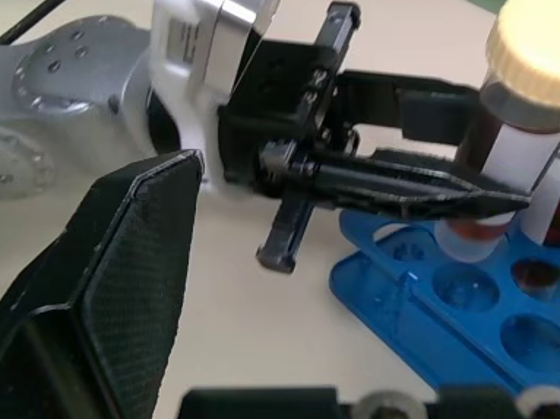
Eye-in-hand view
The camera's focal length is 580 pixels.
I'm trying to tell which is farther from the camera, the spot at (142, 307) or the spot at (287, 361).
spot at (287, 361)
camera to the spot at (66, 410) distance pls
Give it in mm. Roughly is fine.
71
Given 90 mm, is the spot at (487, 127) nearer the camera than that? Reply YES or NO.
NO.
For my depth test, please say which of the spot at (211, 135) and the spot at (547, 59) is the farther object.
spot at (211, 135)
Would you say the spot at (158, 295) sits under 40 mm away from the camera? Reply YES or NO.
NO.
